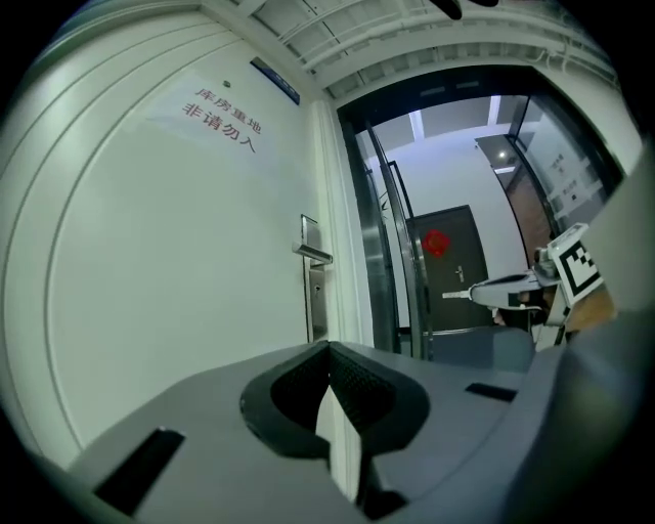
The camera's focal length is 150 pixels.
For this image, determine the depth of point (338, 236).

That's 18.8 in.

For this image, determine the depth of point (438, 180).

That's 109.7 in.

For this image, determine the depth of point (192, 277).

That's 6.8 in.

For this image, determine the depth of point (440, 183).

That's 108.7 in.

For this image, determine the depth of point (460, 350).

That's 66.5 in.

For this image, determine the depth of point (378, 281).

That's 25.6 in.

